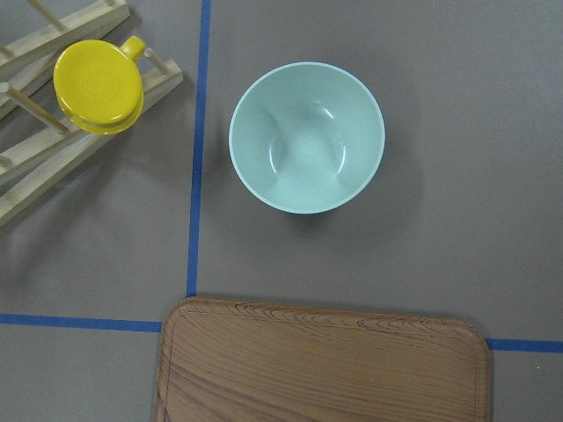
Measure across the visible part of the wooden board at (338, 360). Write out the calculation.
True size ≈ 29.9 cm
Endpoints: (161, 360), (488, 360)
Size in the image = 488 − 161 = 327 px
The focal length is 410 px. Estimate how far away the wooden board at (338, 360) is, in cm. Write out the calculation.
Distance from the camera = focal length × true size ÷ size in the image = 410 × 29.9 ÷ 327 = 37.5 cm
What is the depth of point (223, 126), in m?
0.43
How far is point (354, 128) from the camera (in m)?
0.38
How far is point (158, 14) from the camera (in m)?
0.45
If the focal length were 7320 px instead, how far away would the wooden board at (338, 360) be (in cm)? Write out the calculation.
Distance from the camera = focal length × true size ÷ size in the image = 7320 × 29.9 ÷ 327 = 669.3 cm
